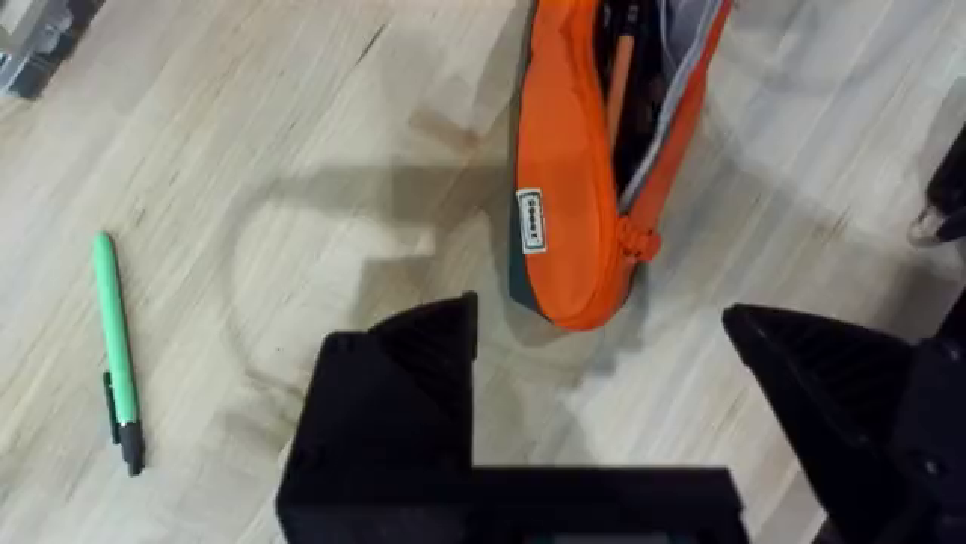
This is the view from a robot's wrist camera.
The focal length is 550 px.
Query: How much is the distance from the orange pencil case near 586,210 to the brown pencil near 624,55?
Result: 109 mm.
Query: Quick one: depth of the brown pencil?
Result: 329 mm.
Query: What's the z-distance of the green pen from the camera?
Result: 325 mm.
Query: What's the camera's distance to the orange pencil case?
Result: 291 mm.
